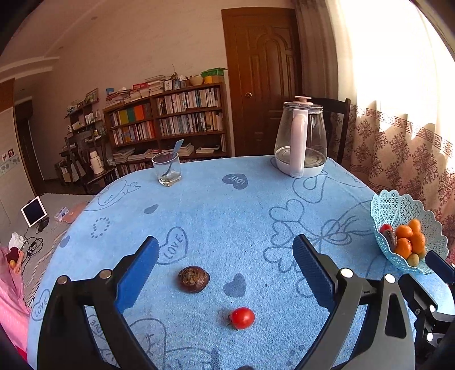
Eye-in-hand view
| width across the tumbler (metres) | 0.069 |
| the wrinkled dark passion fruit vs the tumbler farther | tumbler |
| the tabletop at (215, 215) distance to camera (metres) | 0.331 |
